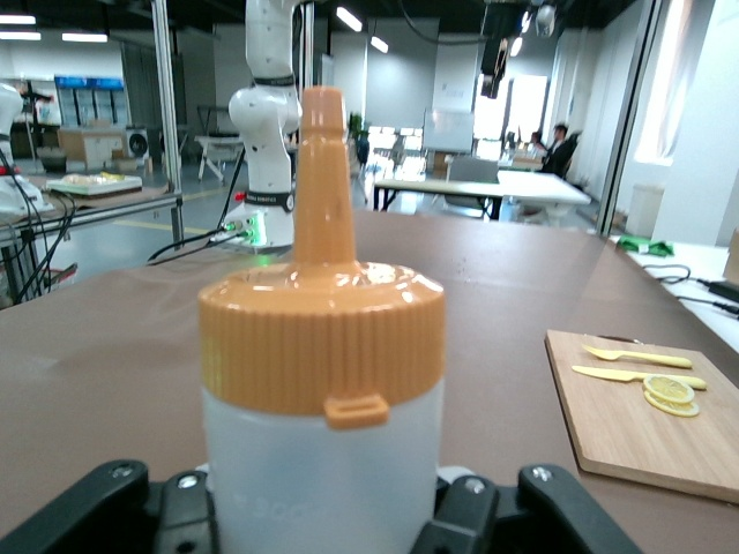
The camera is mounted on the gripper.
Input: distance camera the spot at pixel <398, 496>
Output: approx. 7.8cm
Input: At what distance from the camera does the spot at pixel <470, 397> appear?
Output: approx. 58.0cm
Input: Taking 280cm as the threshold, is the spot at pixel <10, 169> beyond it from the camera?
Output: no
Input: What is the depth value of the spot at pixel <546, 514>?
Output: approx. 9.3cm
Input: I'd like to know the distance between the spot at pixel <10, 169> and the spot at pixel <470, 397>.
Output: approx. 159.3cm
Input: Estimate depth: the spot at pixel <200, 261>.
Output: approx. 104.5cm
